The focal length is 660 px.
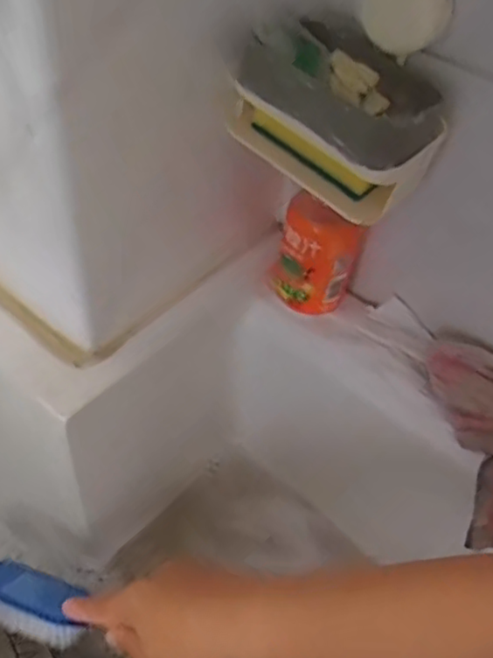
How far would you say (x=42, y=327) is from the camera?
0.531 meters

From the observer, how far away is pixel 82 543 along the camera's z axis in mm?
591

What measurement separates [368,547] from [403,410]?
0.171 m

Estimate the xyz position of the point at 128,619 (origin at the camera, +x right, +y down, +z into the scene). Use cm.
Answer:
(-7.6, 18.7, 42.1)

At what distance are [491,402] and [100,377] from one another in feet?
0.996

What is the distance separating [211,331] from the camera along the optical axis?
695 millimetres

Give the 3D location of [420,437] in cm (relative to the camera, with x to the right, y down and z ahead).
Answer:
(14.4, 9.0, 54.7)

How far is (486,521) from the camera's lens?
0.489m

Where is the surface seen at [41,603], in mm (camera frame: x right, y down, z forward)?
(-152, 204, 487)

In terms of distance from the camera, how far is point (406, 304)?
0.595 meters

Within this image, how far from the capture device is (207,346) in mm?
696

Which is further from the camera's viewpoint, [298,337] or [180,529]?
[180,529]

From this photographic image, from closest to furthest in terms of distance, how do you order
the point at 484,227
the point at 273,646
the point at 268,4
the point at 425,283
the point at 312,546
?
the point at 273,646, the point at 268,4, the point at 484,227, the point at 425,283, the point at 312,546

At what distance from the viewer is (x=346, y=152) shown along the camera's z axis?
40.3 cm

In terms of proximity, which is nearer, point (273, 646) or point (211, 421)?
point (273, 646)

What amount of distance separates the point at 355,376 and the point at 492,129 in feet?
0.730

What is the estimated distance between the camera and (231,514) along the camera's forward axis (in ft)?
2.183

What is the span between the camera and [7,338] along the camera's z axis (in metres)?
0.526

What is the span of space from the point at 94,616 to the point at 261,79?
0.375 metres

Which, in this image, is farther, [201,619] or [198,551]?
[198,551]

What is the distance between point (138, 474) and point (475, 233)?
0.424 metres

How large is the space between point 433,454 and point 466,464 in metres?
0.027

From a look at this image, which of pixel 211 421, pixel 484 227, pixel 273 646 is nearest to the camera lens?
pixel 273 646
